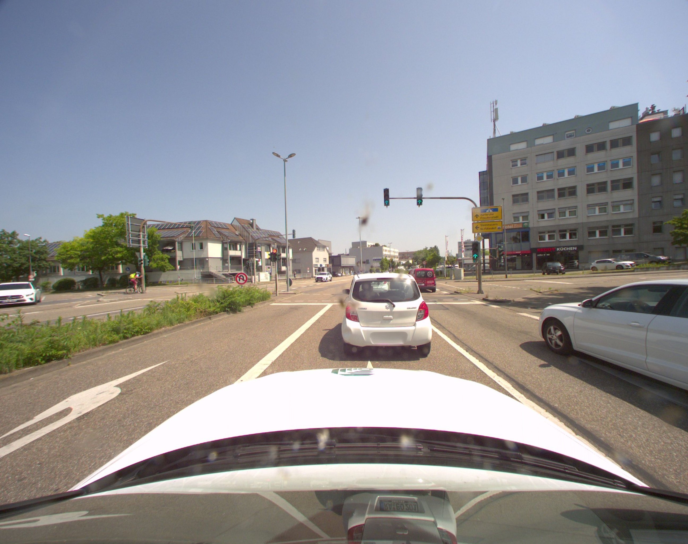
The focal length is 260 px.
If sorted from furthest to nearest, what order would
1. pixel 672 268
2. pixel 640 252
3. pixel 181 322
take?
pixel 640 252 > pixel 672 268 > pixel 181 322

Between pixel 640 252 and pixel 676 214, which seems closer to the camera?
pixel 640 252

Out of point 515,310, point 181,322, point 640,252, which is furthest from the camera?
point 640,252

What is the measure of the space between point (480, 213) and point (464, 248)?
71.7 ft

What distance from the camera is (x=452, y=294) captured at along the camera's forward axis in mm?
16701

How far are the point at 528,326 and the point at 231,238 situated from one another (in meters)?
48.8

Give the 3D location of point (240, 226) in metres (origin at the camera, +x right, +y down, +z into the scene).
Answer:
(-21.98, -8.74, 52.43)

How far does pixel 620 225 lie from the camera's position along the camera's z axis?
36797 mm

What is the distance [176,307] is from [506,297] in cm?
1516

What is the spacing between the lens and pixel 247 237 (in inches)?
2043

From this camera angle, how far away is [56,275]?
4918 centimetres

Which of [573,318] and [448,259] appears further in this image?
[448,259]

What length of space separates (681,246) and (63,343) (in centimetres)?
5755

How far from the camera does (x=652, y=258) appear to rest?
3016cm

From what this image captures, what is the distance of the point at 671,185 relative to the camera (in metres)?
34.3

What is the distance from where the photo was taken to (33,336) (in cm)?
501

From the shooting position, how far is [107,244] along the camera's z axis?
41.4 m

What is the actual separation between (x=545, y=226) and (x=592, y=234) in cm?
590

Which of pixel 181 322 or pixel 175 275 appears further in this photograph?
pixel 175 275

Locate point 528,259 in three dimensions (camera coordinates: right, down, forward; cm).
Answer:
(3093, -190, 4423)

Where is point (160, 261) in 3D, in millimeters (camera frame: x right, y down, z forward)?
(-29432, -1356, 40264)

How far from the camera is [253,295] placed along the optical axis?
12.2 m

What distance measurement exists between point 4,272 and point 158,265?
2784cm
